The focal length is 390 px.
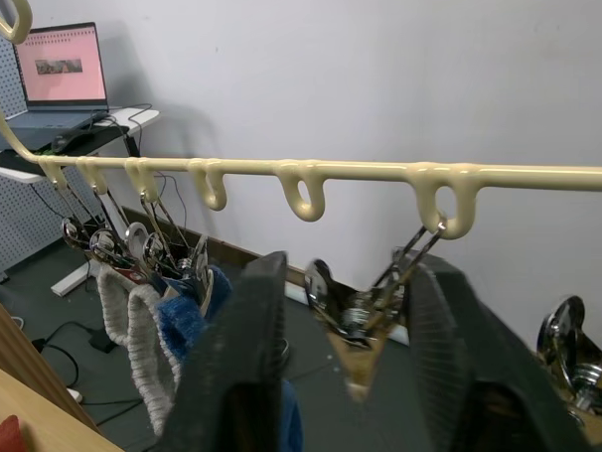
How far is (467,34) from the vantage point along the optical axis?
2.293 feet

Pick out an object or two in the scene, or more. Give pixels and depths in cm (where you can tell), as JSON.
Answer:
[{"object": "metal clip", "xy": [361, 305]}, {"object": "laptop", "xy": [63, 67], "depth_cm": 112.8}]

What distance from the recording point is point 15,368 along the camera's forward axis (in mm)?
457

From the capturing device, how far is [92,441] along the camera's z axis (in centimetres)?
31.7

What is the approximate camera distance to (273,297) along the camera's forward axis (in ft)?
0.258

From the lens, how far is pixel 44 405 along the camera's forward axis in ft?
1.130

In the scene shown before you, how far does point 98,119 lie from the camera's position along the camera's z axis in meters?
1.091

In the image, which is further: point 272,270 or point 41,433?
point 41,433

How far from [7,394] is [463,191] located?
0.442 meters

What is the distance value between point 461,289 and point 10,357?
1.808ft

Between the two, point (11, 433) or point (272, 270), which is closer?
point (272, 270)

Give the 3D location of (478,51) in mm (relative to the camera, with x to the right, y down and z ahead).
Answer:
(330, -325, 704)

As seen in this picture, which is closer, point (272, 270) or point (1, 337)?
point (272, 270)

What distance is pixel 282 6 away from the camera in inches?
33.07

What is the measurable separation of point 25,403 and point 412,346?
0.399 metres

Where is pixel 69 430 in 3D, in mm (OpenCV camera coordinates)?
(-195, 172, 325)

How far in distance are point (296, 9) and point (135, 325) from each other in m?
0.826

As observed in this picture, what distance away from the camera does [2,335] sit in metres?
0.463
